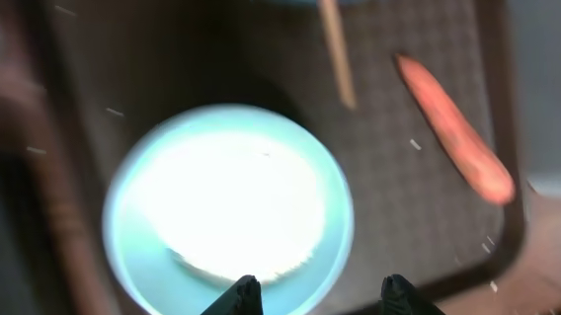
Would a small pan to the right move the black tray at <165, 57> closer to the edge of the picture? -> Yes
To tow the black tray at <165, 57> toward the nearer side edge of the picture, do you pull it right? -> No
